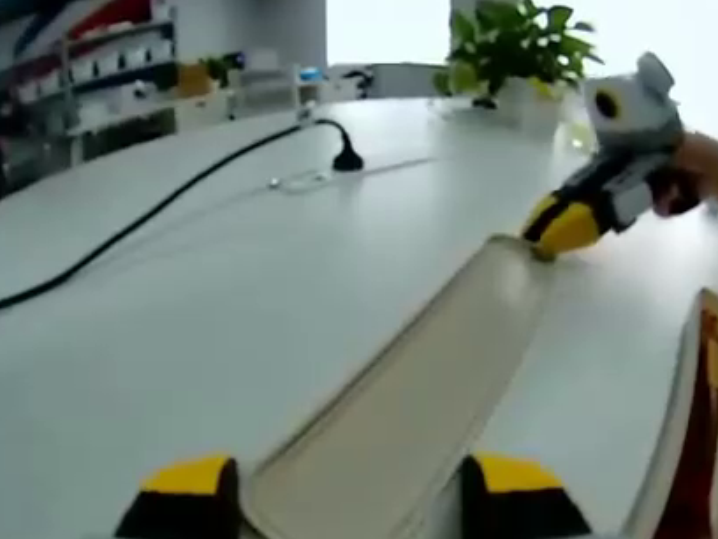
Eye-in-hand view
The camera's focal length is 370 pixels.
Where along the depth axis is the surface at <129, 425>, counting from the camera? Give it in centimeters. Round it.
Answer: 12 centimeters.
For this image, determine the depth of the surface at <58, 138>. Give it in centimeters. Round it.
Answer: 270 centimeters.
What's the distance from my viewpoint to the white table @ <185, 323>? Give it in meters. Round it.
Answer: 0.18 meters.
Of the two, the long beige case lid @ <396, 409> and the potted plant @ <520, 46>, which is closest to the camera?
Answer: The long beige case lid.
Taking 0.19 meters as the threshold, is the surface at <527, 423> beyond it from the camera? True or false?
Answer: False.
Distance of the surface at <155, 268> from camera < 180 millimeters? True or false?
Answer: False.
